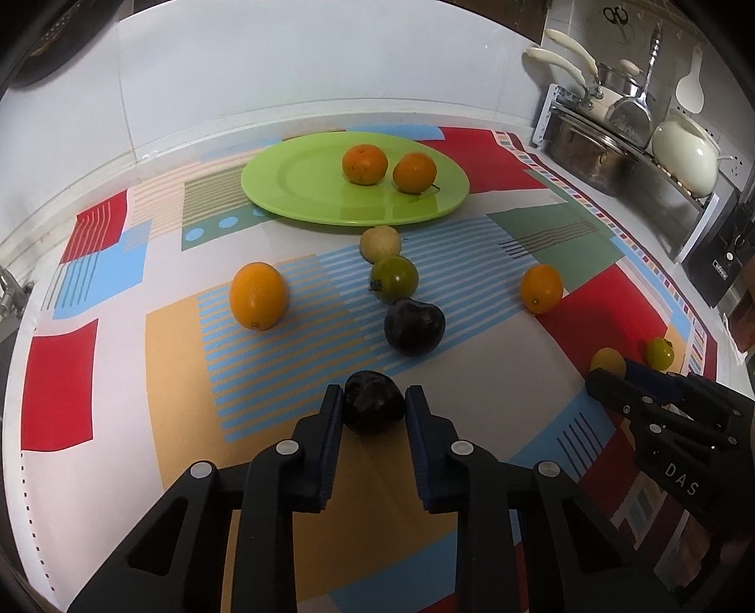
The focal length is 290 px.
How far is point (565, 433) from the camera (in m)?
0.127
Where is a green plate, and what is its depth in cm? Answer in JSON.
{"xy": [293, 179], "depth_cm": 24.9}
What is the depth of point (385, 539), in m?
0.095
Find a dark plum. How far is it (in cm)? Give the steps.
Position in the image: (373, 401)
Opposite edges: (372, 434), (376, 371)
Size in the image = √((376 - 372)² + (434 - 371)²) = 63 px
Real size ≈ 2.6 cm
Distance from the camera = focal length · real size / size in the image = 290 · 2.6 / 63 = 12.0 cm
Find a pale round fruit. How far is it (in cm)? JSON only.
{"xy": [380, 243], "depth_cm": 17.6}
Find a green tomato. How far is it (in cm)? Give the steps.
Position in the image: (394, 278)
Opposite edges: (369, 287), (417, 270)
Size in the image = √((417 - 369)² + (287 - 270)²) = 51 px
Real size ≈ 2.9 cm
Distance from the camera = focal length · real size / size in the image = 290 · 2.9 / 51 = 16.5 cm
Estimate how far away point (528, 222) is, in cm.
25.7
